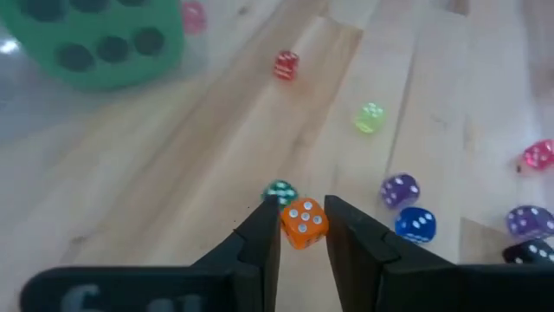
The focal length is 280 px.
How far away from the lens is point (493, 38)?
25.1 cm

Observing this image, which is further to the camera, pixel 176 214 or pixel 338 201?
pixel 176 214

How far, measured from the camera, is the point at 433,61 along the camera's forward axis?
223mm

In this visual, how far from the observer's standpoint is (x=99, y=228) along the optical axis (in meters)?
0.128

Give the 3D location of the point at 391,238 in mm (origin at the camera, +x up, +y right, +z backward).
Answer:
(-20, 28, -70)

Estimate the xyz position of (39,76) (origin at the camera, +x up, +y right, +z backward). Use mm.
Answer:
(52, -152, -176)

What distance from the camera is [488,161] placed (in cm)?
17.1

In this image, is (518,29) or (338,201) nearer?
(338,201)

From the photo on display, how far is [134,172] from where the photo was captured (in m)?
0.145

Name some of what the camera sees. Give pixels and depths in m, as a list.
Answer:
- desk (216,147): 0.159 m
- orange die (304,221): 0.097 m

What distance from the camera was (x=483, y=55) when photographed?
234mm

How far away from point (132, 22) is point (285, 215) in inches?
5.09

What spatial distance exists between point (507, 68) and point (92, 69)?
0.301 metres

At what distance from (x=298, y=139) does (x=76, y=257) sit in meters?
0.123

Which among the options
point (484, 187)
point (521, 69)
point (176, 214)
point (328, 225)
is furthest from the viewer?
point (521, 69)

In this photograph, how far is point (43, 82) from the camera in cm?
17.3

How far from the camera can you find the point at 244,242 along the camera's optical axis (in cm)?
6.8
